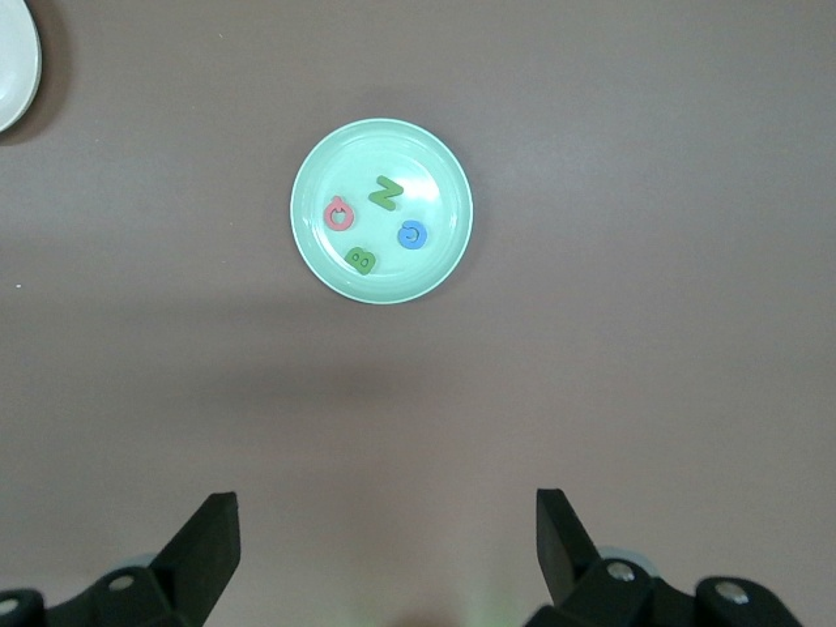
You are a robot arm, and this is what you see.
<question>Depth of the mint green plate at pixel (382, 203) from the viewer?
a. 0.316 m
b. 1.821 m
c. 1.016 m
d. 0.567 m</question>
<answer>d</answer>
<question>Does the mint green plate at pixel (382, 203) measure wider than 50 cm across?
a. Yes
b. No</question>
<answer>b</answer>
